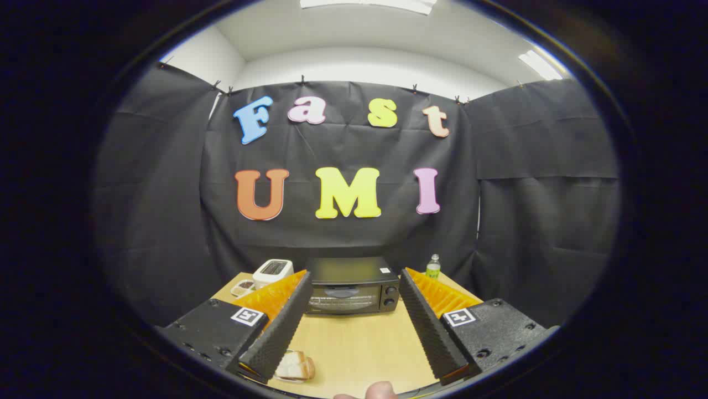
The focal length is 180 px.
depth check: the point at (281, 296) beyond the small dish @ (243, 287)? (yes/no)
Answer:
no
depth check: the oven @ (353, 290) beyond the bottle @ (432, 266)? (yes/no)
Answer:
no
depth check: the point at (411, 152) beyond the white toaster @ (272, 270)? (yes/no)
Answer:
yes
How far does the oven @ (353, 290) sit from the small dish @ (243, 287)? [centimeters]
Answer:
53.8 cm
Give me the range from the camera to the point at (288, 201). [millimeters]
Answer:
896 mm
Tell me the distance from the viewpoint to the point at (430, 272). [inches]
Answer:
25.8 in
